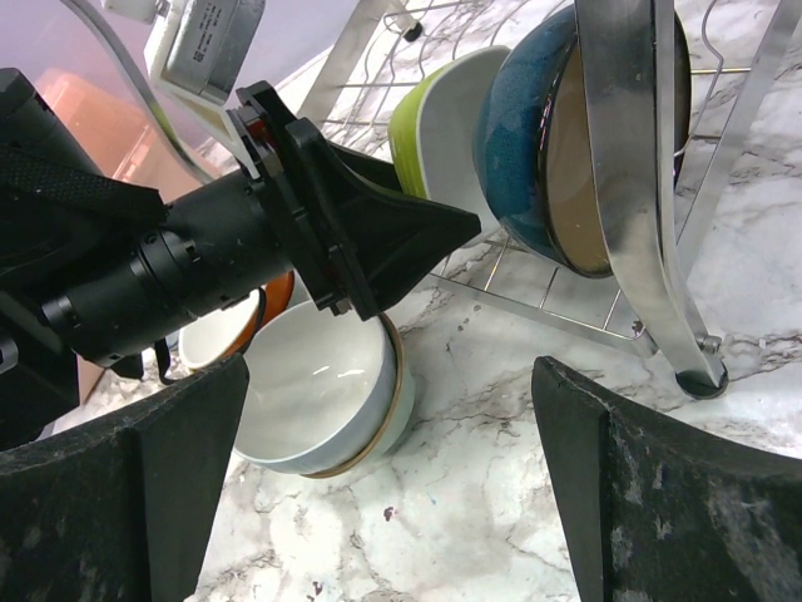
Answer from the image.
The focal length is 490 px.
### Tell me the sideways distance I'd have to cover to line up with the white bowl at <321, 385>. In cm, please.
Left: 5.2 centimetres.

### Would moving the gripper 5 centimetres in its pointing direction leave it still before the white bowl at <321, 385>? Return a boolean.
True

